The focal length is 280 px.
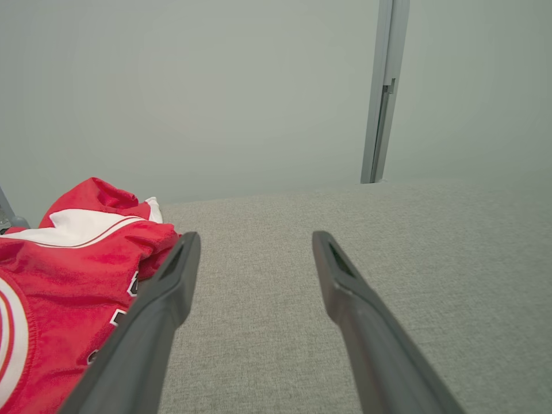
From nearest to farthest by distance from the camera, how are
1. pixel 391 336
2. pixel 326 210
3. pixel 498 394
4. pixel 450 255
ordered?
pixel 391 336
pixel 498 394
pixel 450 255
pixel 326 210

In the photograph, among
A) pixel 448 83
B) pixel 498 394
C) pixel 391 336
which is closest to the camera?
pixel 391 336

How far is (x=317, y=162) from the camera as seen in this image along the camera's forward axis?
0.74 meters

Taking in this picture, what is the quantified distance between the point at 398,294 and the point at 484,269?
9.5 cm

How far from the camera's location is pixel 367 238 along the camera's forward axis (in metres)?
0.33

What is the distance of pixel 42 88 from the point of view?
0.57 meters

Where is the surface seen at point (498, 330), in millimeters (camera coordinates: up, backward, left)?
(-95, -222, -170)

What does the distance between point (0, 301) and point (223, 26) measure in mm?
580

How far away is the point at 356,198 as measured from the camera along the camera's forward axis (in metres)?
0.42

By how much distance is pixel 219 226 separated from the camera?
1.221 ft

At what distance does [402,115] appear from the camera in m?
0.72

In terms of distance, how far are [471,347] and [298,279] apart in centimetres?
14.1

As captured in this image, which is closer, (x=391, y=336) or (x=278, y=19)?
(x=391, y=336)

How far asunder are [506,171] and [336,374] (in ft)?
2.99

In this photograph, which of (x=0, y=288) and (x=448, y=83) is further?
(x=448, y=83)

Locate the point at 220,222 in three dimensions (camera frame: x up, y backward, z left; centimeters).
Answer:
(-2.1, -38.4, 7.6)

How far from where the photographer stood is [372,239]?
0.33 metres

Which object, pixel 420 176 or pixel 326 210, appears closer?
pixel 326 210

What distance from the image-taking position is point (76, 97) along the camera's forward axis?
1.928 ft

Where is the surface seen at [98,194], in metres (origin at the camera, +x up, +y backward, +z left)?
(0.016, -0.362, 0.235)

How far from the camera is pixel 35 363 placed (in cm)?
18.7

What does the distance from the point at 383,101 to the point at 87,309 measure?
2.333 ft

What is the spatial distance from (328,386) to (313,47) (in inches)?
24.58
